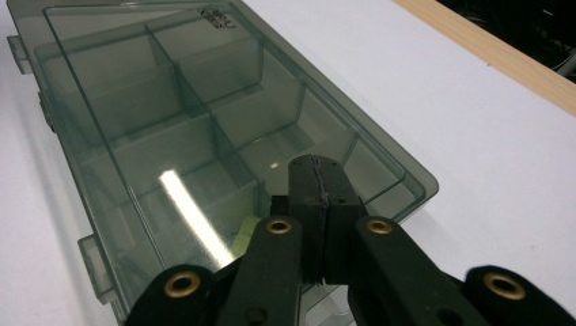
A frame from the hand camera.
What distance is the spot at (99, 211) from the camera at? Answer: 12.2 cm
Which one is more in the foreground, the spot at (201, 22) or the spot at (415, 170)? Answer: the spot at (415, 170)
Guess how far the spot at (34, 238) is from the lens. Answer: 15.2 cm
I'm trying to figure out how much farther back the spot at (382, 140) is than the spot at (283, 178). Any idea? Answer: 2.5 cm
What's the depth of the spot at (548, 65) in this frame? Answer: 142.4 cm
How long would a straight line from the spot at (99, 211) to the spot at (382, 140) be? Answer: 13.6 cm
